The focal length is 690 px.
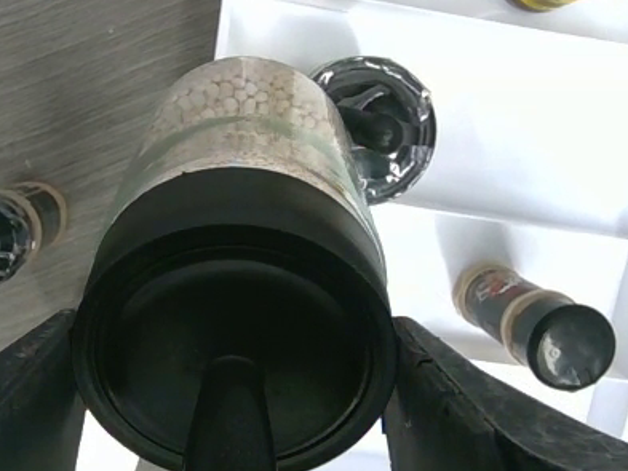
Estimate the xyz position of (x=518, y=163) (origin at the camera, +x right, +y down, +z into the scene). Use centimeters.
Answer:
(11.8, -4.2, 41.8)

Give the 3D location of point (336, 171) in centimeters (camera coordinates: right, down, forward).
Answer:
(0.4, -1.4, 15.2)

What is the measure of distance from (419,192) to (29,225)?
22.0 cm

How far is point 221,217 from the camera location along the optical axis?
11.7 centimetres

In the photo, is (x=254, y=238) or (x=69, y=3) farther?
(x=69, y=3)

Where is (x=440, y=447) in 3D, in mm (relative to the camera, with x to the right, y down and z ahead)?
(17, 29, 98)

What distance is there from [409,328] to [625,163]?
0.346m

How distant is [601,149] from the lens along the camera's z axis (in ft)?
1.389

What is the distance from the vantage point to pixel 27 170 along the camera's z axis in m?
0.380

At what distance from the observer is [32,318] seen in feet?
1.293

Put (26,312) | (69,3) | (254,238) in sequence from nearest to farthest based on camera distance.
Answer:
(254,238)
(69,3)
(26,312)

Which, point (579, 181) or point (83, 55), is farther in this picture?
point (579, 181)

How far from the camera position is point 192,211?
0.393 ft

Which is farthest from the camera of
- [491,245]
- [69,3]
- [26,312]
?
[491,245]

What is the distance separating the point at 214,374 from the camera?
11.9 centimetres

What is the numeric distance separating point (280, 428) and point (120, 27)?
30.3 cm

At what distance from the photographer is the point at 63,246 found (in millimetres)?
390

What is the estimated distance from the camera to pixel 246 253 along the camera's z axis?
0.118 meters

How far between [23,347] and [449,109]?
0.334m

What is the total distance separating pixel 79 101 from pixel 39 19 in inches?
1.92

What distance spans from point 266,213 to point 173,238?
17 mm

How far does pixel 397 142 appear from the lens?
11.52 inches

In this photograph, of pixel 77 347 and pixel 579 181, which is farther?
pixel 579 181
